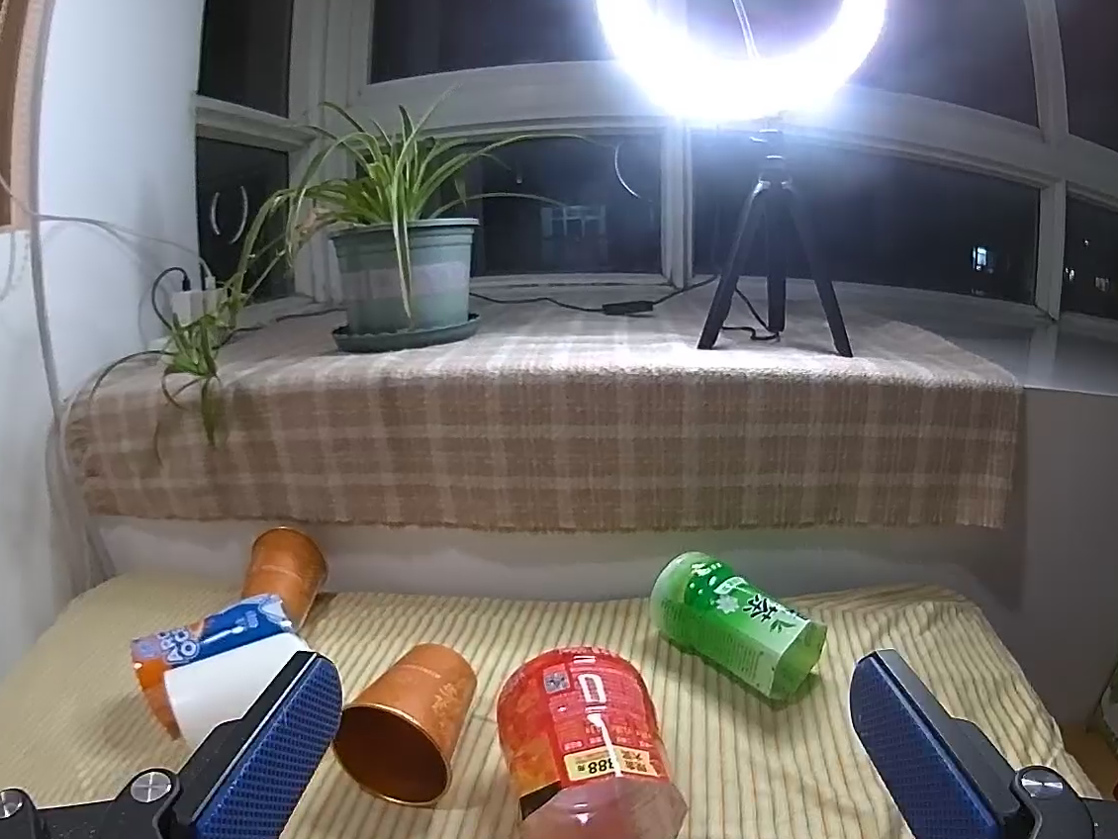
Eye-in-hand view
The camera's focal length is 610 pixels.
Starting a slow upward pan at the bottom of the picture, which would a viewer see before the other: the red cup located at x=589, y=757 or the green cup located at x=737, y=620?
the red cup
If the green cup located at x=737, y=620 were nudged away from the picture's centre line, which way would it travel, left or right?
right
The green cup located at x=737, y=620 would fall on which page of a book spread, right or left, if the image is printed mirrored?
left
